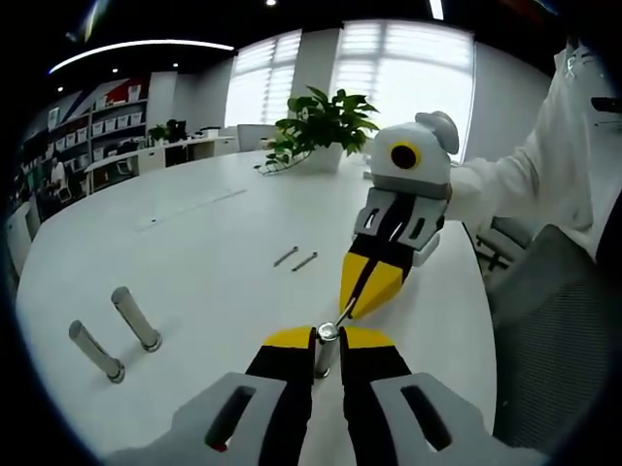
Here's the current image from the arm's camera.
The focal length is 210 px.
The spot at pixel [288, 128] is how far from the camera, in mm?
657 mm.
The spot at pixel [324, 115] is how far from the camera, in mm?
697 mm.
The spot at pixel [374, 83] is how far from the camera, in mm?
1894 mm.
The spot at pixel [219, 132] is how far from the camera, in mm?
3220 mm.
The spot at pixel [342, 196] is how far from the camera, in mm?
554 mm.
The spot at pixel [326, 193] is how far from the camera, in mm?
553 mm.
